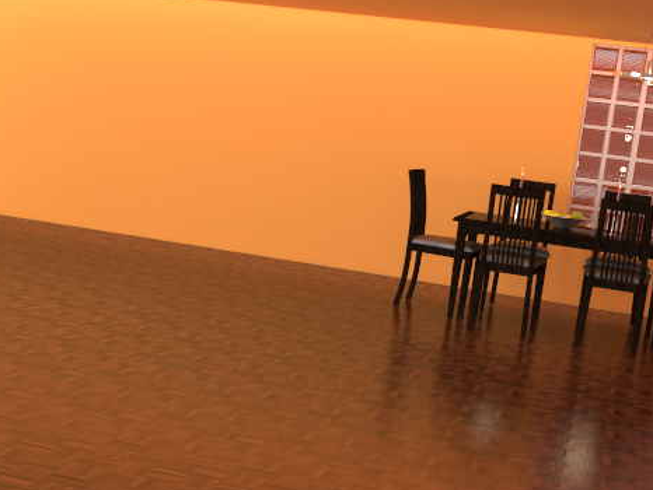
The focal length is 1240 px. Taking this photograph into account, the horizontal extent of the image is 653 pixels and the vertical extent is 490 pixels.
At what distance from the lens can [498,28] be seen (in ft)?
25.9

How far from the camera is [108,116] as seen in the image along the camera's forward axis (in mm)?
9016

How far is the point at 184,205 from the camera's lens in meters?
8.94

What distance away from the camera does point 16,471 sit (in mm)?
3392

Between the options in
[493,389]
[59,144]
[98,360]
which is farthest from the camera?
[59,144]

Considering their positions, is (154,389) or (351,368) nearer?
(154,389)

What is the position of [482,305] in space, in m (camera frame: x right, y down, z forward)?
(0.94, 0.37, 7.59)

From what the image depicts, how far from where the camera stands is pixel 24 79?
9147 millimetres

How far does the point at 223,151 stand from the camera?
8.84 metres

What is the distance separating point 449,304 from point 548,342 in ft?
2.15

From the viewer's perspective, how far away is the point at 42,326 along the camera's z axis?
5.38m

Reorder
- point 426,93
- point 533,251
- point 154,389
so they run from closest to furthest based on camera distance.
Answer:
1. point 154,389
2. point 533,251
3. point 426,93

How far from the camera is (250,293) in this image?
7.08m

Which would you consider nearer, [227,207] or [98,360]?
[98,360]

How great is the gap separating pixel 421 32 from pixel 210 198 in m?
1.88

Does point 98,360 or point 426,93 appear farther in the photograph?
point 426,93

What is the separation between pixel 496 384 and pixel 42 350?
1958mm

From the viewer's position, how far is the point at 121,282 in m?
6.87

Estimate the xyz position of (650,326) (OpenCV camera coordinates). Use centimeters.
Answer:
(188, 48, 733)

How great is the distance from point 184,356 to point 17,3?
4.85m

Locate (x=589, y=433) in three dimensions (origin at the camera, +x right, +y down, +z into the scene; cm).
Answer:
(99, 72, 477)

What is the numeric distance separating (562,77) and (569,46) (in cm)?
20

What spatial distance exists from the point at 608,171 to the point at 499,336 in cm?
204
